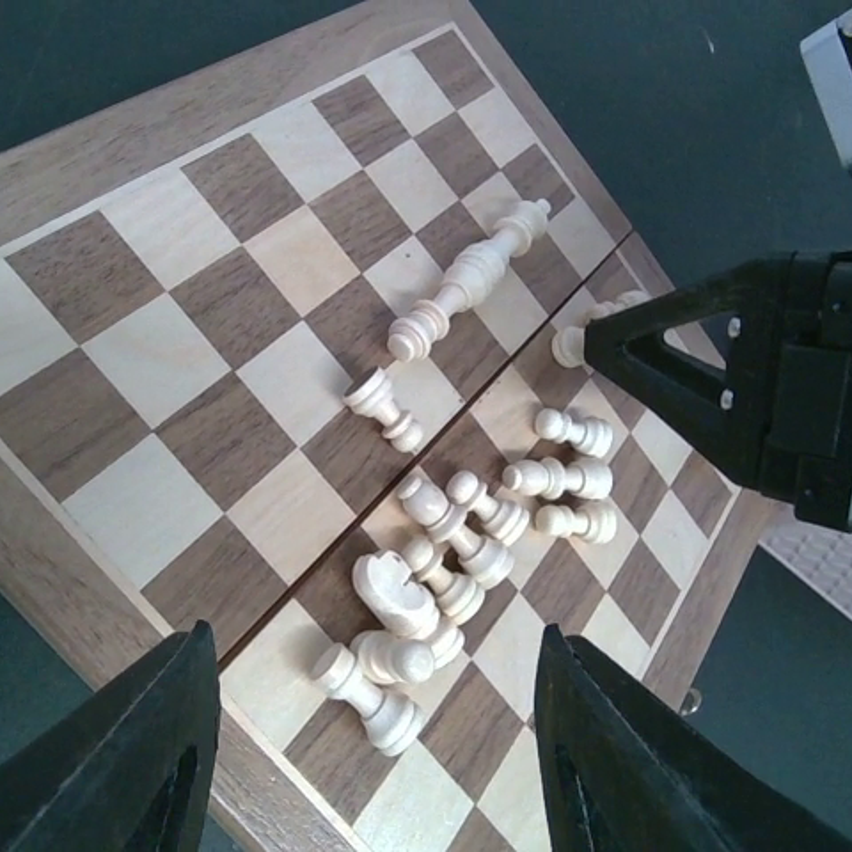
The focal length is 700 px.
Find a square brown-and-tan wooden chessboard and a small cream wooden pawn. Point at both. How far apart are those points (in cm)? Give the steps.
Square brown-and-tan wooden chessboard: at (94, 341), depth ≈ 18.9 cm
Small cream wooden pawn: at (394, 719), depth ≈ 18.8 cm
Gap across the image ≈ 13.1 cm
Depth gap = 18.9 − 18.8 = 0.1 cm
Straight-line distance = √(gap across the image² + depth gap²) = √(13.1² + 0.1²) = 13.1 cm
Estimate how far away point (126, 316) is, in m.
0.195
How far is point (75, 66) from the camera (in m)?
0.231
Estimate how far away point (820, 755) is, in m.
0.338
